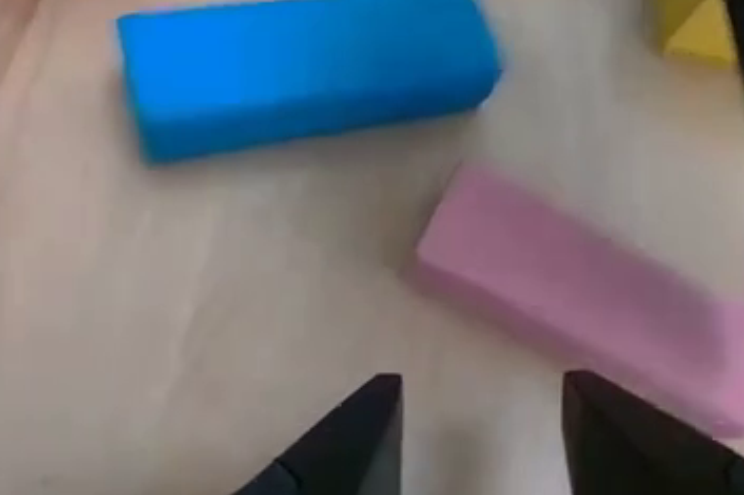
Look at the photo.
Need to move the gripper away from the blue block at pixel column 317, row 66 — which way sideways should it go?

right

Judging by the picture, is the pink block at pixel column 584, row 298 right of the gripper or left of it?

right

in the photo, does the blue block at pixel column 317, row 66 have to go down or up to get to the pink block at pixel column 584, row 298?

down

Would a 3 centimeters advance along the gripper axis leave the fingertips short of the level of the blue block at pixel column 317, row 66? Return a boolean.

true

